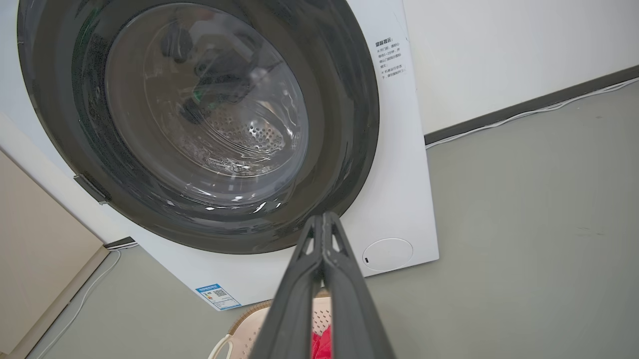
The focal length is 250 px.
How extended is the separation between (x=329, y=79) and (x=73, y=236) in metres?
1.106

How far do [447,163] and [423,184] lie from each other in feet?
1.277

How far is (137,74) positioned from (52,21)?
0.101 m

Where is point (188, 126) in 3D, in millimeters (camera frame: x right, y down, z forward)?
(-219, -88, 407)

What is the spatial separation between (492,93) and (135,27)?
0.900 metres

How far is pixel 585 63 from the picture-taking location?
694mm

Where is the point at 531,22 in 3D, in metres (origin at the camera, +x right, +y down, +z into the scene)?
(0.575, -0.427, 0.637)

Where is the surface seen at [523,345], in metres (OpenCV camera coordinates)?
(0.313, 0.257, 0.361)

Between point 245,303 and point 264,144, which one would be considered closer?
point 264,144

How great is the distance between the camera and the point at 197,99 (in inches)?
15.04

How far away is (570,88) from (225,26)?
3.330 feet

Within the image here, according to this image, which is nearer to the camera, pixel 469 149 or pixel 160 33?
pixel 160 33

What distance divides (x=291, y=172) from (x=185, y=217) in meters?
0.211

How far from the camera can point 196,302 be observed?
0.670 m

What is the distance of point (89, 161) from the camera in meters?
0.372

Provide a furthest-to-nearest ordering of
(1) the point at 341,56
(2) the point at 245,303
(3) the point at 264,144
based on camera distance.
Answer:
(2) the point at 245,303, (3) the point at 264,144, (1) the point at 341,56

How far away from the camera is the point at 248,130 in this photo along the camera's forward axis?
412 mm

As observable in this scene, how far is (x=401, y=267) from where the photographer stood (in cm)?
54.1

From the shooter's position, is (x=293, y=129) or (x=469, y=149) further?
(x=469, y=149)

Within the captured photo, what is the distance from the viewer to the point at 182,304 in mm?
687

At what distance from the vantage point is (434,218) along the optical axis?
1.542ft

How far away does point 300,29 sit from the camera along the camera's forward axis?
271mm

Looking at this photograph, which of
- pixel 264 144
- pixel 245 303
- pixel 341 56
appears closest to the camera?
pixel 341 56
